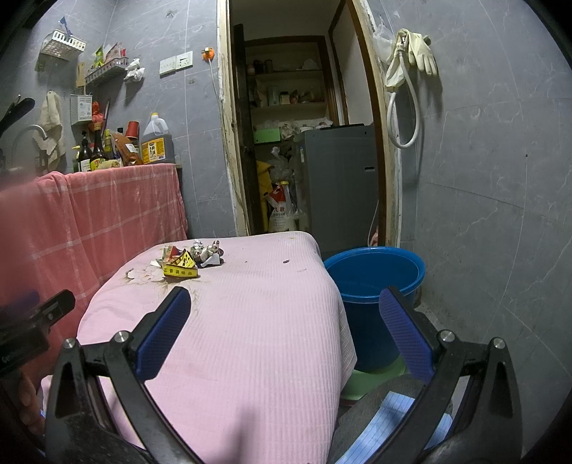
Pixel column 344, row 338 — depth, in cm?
31.4 cm.
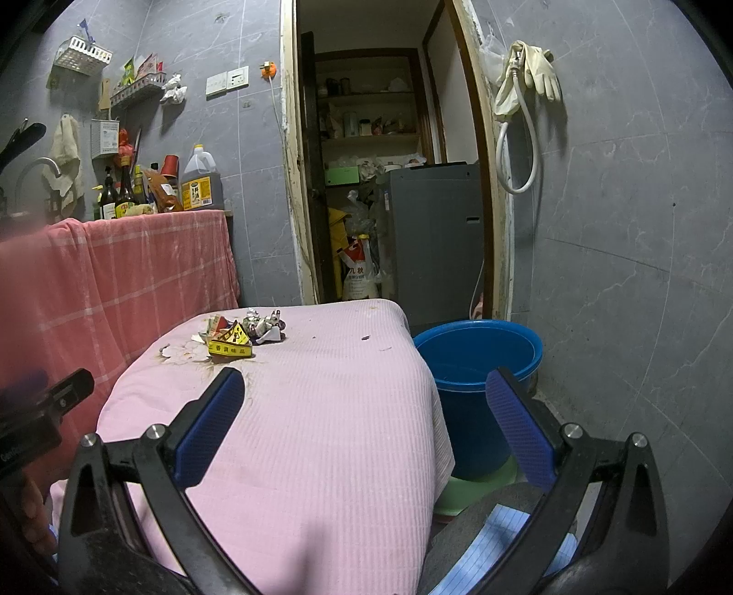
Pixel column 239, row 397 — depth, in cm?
10.2 cm.
